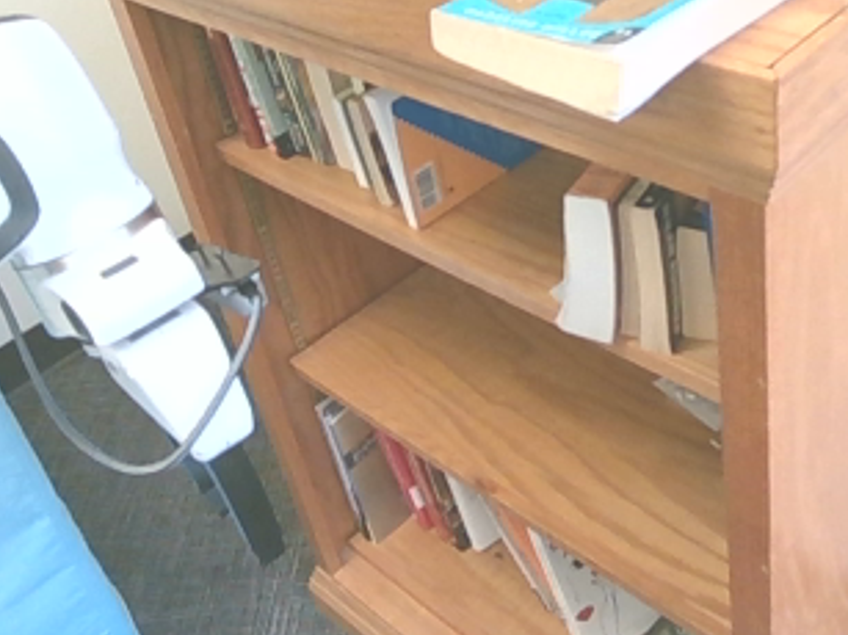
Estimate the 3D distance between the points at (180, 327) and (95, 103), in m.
0.138
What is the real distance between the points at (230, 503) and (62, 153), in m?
0.228
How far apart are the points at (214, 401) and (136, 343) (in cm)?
5.2
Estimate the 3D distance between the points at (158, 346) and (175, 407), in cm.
3.4
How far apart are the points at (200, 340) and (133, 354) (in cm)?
3.5
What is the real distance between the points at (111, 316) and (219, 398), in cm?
7.3
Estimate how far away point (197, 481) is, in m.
0.729
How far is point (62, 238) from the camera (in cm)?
59.8
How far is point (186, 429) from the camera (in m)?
0.581
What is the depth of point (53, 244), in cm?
59.8
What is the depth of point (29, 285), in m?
0.618
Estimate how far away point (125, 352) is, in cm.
57.6
